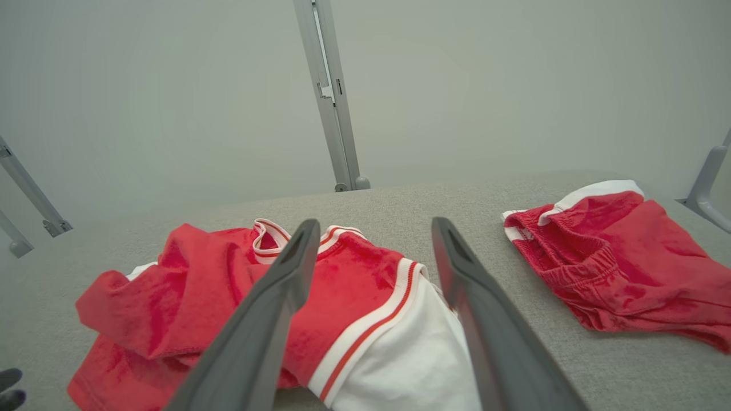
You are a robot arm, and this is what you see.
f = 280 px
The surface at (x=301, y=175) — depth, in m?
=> 0.781 m.
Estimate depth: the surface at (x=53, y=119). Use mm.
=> Approximately 738 mm.
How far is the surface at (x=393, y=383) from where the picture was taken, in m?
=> Somewhere near 0.153 m.
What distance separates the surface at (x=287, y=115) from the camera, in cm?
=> About 69.9 cm from the camera.
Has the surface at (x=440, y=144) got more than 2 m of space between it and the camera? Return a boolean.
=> false
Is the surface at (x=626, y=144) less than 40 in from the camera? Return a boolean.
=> true
